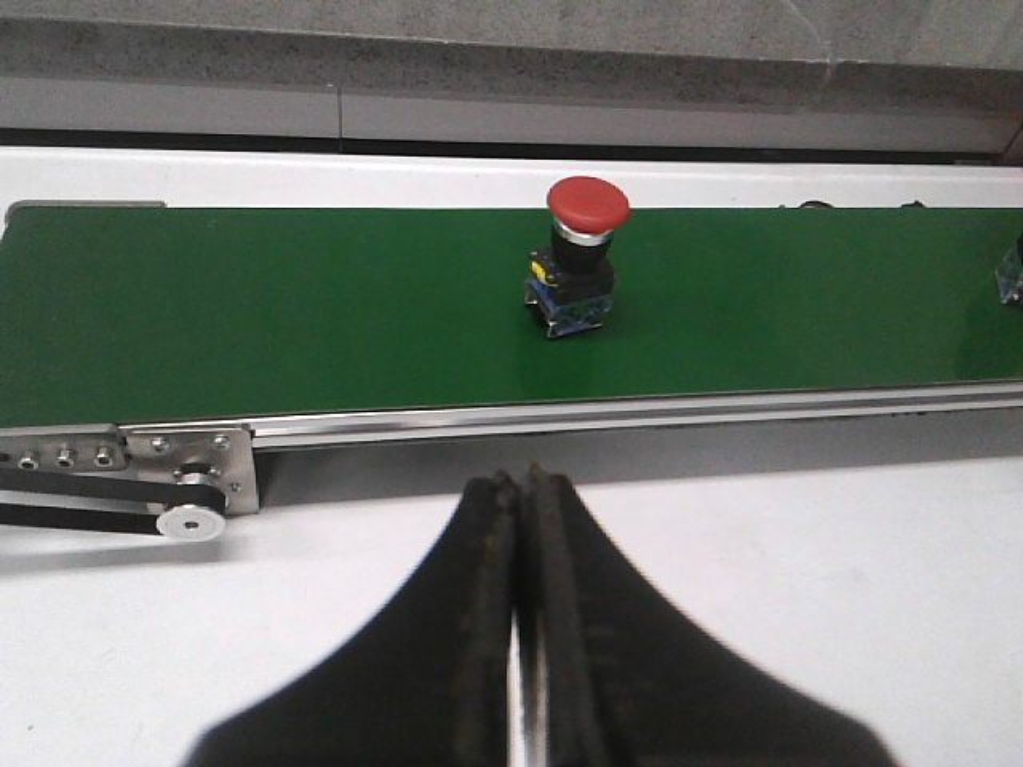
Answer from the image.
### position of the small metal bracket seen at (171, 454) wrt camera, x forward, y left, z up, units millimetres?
343, 148, -46

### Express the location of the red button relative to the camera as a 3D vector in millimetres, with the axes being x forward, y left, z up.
347, -35, 63

